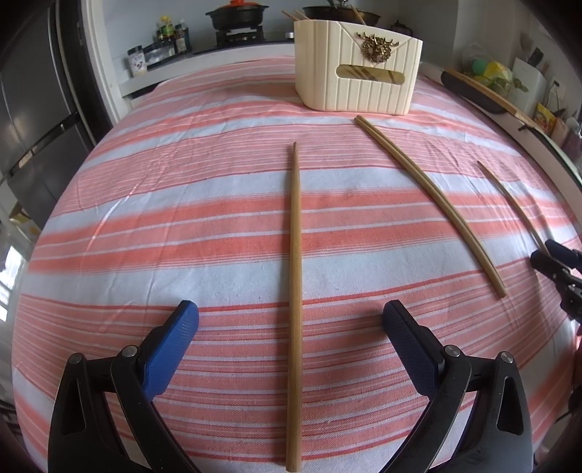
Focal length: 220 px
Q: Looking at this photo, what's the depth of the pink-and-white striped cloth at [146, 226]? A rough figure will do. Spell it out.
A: fifteen centimetres
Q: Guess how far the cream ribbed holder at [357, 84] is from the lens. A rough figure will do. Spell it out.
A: twenty-two centimetres
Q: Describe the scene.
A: A table covered with a cloth has several thin wooden sticks lying on it, with a cream container at the far end. Black gripper fingers reach in from the bottom edge, and another dark gripper shows at the right. Pots, jars and other kitchen items sit on surfaces in the background.
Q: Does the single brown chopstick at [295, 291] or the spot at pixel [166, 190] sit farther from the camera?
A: the spot at pixel [166, 190]
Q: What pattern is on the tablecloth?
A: Red, pink and white stripes
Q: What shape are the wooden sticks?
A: Long, thin and straight
